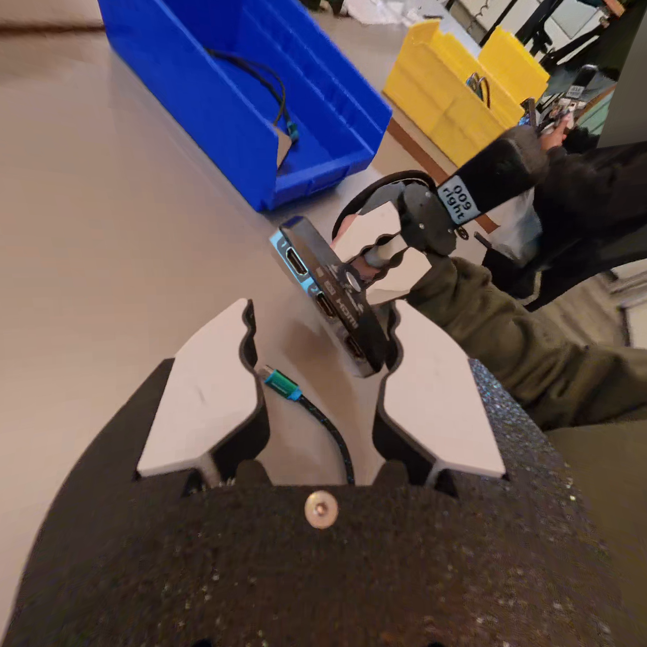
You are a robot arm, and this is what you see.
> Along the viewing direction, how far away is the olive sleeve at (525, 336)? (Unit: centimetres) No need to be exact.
34 cm.
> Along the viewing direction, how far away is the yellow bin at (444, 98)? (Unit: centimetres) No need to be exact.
52 cm.
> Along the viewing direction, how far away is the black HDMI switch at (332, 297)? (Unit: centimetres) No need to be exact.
16 cm.
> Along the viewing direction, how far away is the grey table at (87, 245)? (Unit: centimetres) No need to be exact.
23 cm.
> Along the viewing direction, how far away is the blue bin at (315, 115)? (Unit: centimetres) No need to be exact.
40 cm.
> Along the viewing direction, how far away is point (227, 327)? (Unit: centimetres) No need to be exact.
10 cm.
